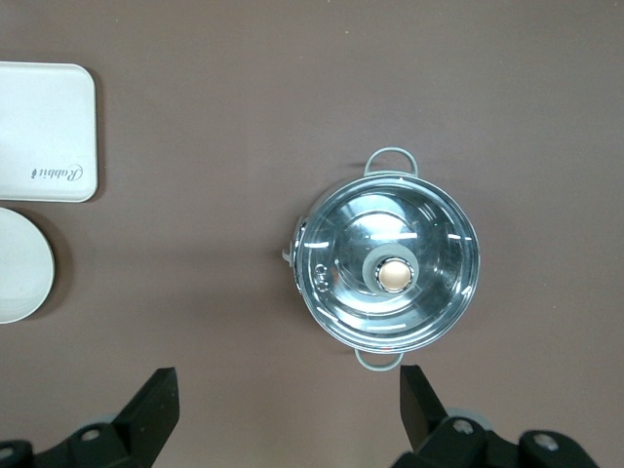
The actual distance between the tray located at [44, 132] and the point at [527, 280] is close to 838 millimetres.
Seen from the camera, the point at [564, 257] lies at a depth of 622 millimetres.
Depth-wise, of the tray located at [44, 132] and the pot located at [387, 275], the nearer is the pot.
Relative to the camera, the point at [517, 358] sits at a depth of 643 millimetres.
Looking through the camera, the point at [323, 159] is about 613 millimetres away.
